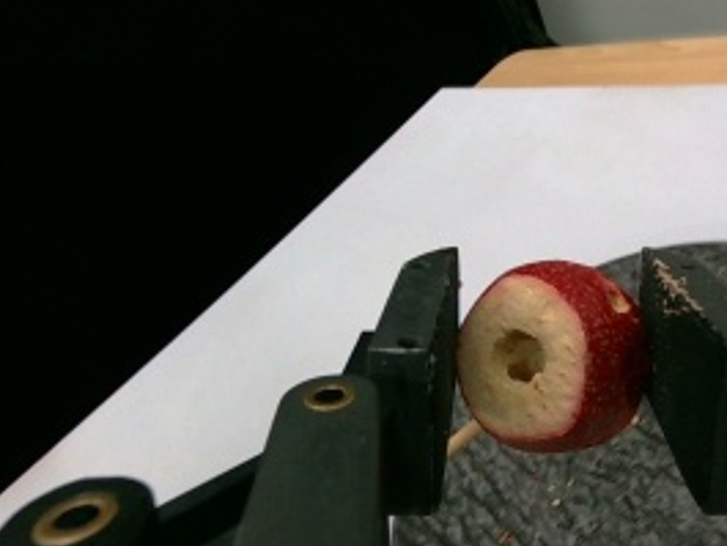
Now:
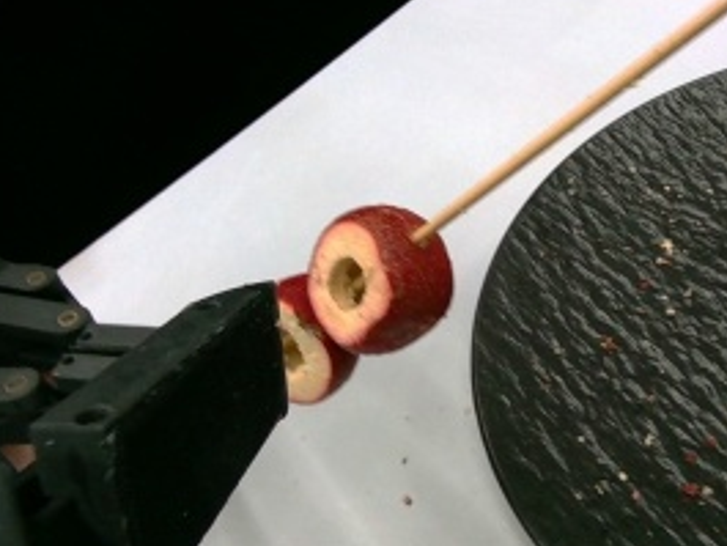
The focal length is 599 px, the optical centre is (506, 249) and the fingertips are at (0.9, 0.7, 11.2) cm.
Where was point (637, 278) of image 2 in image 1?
[529, 470]
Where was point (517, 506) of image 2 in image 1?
out of view
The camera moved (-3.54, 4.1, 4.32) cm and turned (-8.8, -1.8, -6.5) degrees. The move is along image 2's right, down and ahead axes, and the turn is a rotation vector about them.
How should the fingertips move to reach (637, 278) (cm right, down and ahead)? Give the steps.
In image 1: (529, 470)
Lens distortion: small
With the camera's turn undone = (529, 470) rotated by (8.8, 1.8, 6.5) degrees = (527, 373)
Disparity in x = 527 - 637 = -110 px
Pixels from centre = 527 - 506 = 21 px
Depth = (focal length · move right - pixels from centre · move ahead) / disparity = (599 · (-3.54) - 21 · 4.32) / (-110) = (-2120.46 - 90.72) / (-110) = -2211.18 / (-110) = 20.1 cm
Right of the camera = (x - centre x) · depth / focal length = (637 - 506) · 20.1 / 599 = 4.4 cm
Down from the camera = (y - centre y) · depth / focal length = (278 - 249) · 20.1 / 599 = 1.0 cm
Offset = (right, down, depth) - fingertips = (4.4, 1.0, 20.1) - (0.9, 0.7, 11.2) = (3.5, 0.3, 8.9) cm
Between the fingers? no
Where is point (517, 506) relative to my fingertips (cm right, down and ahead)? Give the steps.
In image 1: out of view, so can't triangulate
Depth by eye ≈ 15.4 cm
Right of the camera = (x - centre x) · depth / focal length = (517 - 506) · 15.4 / 599 = 0.3 cm
Down from the camera = (y - centre y) · depth / focal length = (506 - 249) · 15.4 / 599 = 6.6 cm
Offset = (right, down, depth) - fingertips = (0.3, 6.6, 15.4) - (0.9, 0.7, 11.2) = (-0.6, 5.9, 4.2) cm
Between the fingers? no
